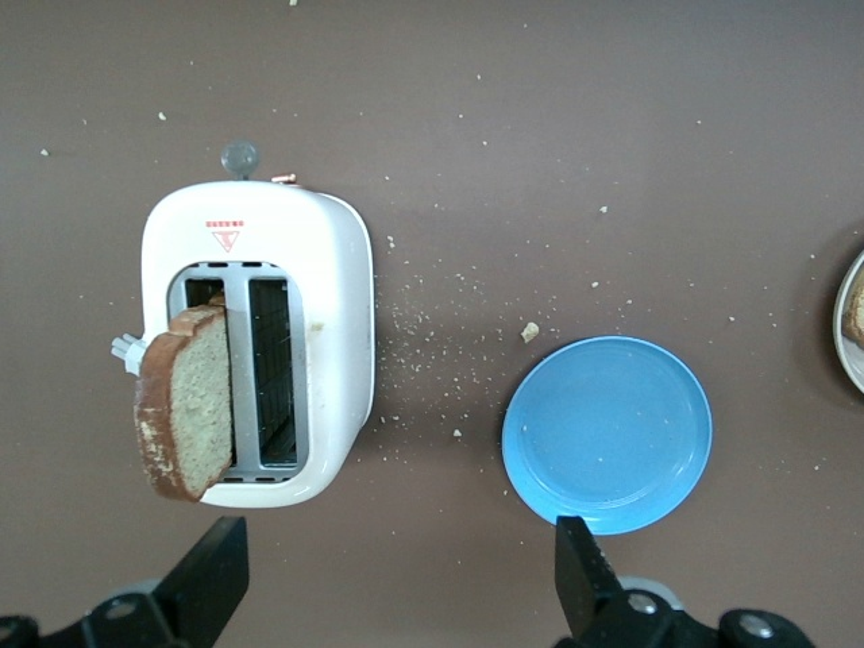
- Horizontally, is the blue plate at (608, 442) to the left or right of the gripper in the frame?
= right
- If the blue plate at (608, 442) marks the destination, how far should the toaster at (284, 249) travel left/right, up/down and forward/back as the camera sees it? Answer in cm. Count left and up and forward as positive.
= [-26.5, -16.1, +18.6]
